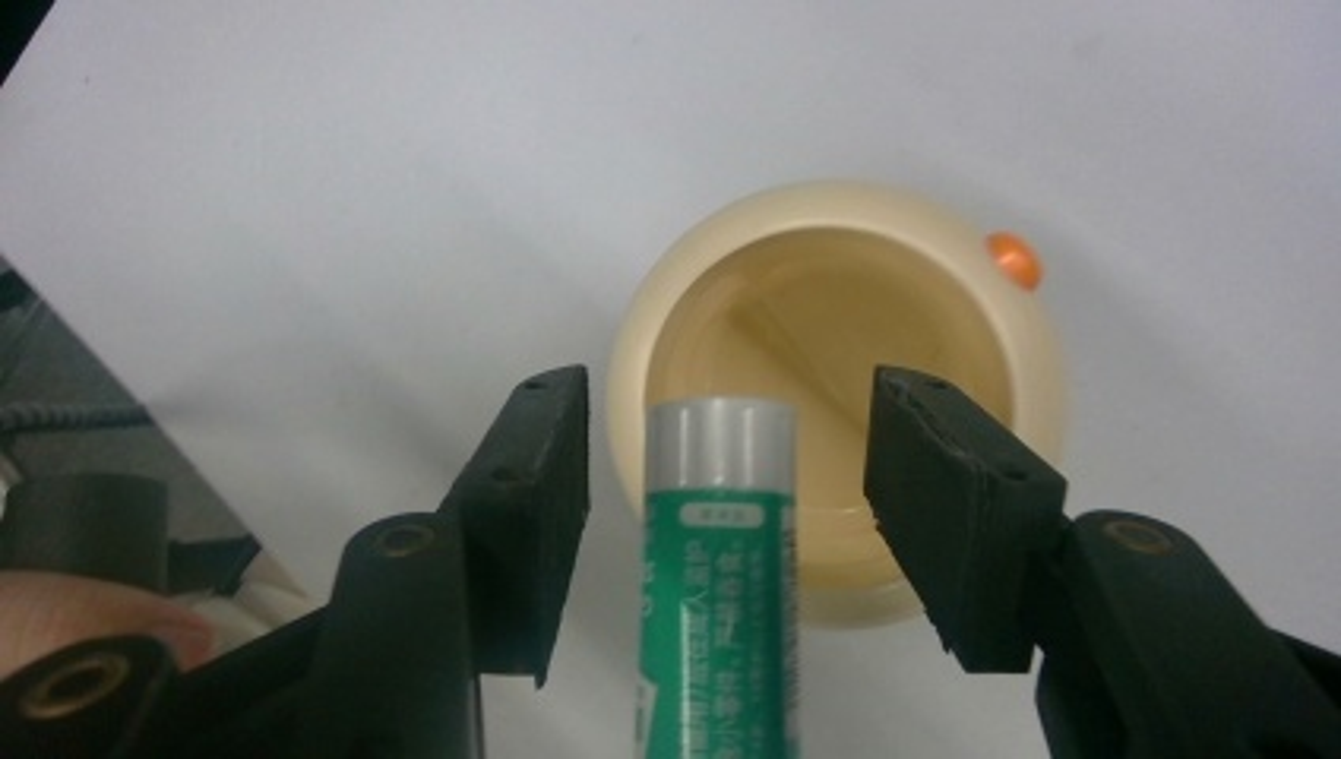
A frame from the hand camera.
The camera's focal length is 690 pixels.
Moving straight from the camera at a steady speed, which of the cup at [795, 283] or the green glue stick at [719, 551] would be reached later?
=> The cup.
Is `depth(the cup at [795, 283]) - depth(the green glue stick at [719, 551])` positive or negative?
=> Positive.
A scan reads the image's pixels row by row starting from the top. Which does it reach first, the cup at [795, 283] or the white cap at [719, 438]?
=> The cup.
